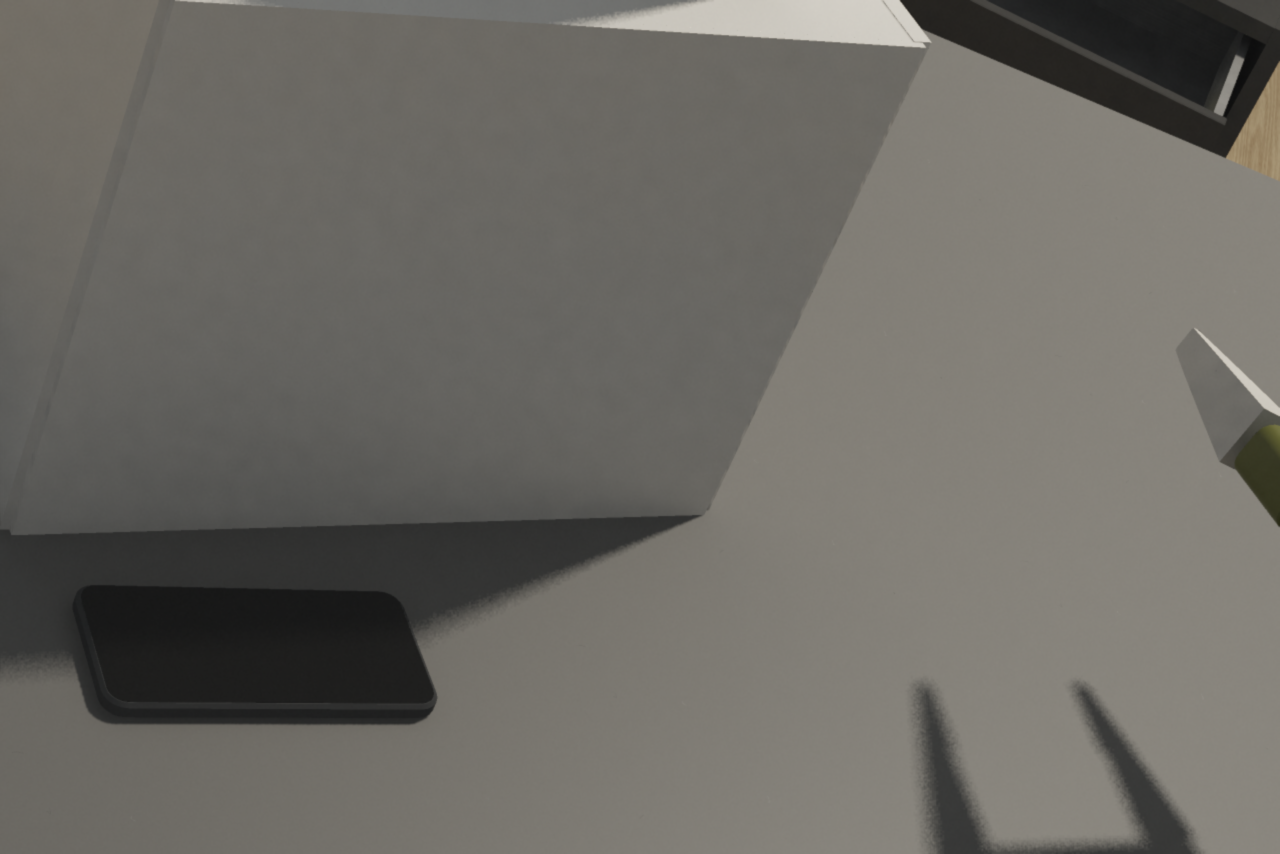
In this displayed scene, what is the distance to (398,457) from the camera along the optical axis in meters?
1.38

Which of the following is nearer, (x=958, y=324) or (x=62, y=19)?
(x=62, y=19)

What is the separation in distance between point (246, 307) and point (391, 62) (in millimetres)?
126

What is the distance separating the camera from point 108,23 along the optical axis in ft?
3.96

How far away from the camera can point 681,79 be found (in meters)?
1.29

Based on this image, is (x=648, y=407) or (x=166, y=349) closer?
(x=166, y=349)

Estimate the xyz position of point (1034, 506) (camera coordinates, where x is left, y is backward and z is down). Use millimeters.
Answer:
(-198, -1593, 40)

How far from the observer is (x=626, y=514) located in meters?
1.47

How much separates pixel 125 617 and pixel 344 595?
0.10 m

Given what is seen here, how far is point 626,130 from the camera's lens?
51.25 inches

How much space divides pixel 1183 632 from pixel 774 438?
0.725 feet

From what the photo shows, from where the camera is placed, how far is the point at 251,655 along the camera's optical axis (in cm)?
130.0

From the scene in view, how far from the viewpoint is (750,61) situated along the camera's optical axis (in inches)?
51.32

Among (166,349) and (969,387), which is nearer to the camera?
(166,349)

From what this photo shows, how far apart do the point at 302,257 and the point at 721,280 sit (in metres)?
0.20

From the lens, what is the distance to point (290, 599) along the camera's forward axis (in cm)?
133.5

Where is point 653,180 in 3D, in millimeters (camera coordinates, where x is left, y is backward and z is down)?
(-6, -1328, -103)

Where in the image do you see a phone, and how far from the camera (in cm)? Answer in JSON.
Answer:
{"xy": [251, 653], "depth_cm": 130.1}
